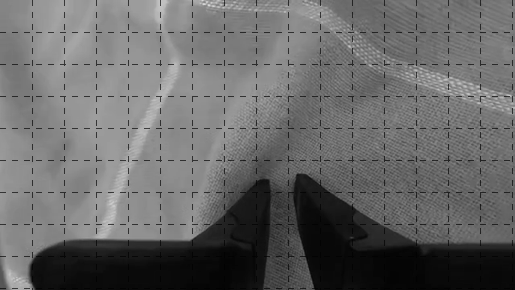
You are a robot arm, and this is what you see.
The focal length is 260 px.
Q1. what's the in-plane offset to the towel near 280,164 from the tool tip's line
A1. 0.002m to the left; 0.013m up

